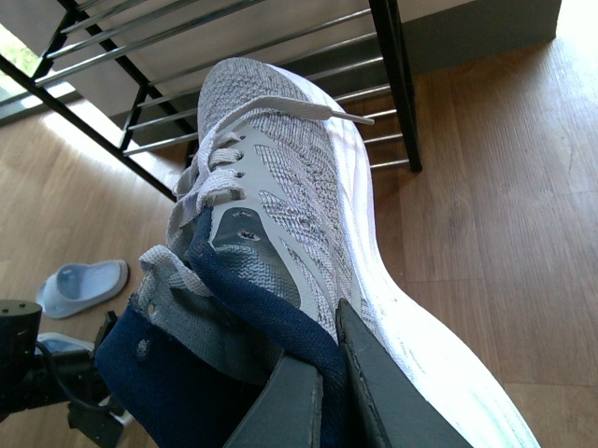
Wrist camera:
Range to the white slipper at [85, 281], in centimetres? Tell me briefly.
Roughly 85.7 cm.
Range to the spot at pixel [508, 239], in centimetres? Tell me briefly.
Roughly 56.9 cm.
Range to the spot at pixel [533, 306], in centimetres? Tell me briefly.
Roughly 52.0 cm.
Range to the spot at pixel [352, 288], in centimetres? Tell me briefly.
Roughly 13.3 cm.
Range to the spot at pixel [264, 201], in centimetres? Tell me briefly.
Roughly 12.0 cm.
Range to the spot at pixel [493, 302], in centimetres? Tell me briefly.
Roughly 54.0 cm.
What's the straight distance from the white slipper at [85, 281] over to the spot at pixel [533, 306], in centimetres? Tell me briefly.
I get 89.3 cm.
